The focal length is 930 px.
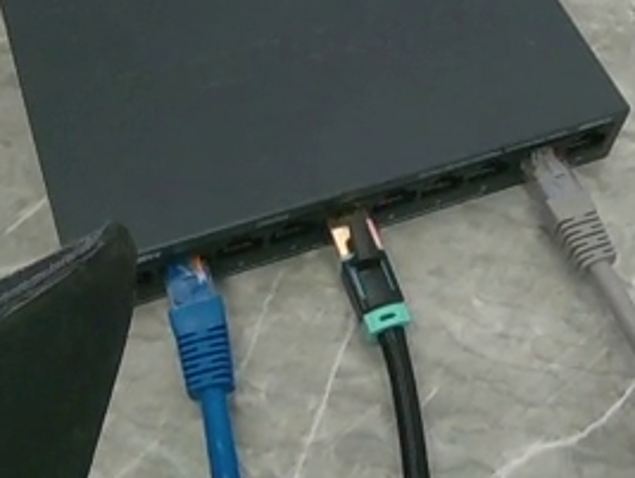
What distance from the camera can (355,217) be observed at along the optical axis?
0.812 feet

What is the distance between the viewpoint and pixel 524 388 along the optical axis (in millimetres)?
243

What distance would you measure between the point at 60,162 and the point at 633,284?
0.521ft

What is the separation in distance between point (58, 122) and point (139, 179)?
1.13 inches

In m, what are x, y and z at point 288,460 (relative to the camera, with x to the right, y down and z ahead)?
(-0.006, 0.053, 0.233)

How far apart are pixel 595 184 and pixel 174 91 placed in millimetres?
127

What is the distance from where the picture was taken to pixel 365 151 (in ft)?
0.822

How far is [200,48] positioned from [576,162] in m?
0.117

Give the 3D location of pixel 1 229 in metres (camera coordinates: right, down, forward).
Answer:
(-0.084, -0.003, 0.263)

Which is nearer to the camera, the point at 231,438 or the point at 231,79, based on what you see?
the point at 231,438

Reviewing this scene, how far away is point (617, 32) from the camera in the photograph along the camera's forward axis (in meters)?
0.308

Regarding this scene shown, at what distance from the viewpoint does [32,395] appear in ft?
0.396

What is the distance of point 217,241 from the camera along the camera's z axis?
9.41 inches

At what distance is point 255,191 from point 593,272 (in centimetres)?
9.3

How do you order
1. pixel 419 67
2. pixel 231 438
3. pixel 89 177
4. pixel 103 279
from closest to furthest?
pixel 103 279, pixel 231 438, pixel 89 177, pixel 419 67

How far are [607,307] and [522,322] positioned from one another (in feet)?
0.083

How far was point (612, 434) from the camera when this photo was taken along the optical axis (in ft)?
0.777

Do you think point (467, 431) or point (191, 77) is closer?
point (467, 431)

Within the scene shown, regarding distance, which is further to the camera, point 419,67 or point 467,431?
point 419,67

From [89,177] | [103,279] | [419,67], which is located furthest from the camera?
[419,67]

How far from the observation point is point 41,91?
0.257m

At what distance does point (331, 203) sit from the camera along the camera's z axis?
9.59 inches

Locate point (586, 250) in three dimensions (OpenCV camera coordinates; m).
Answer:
(0.073, 0.003, 0.247)
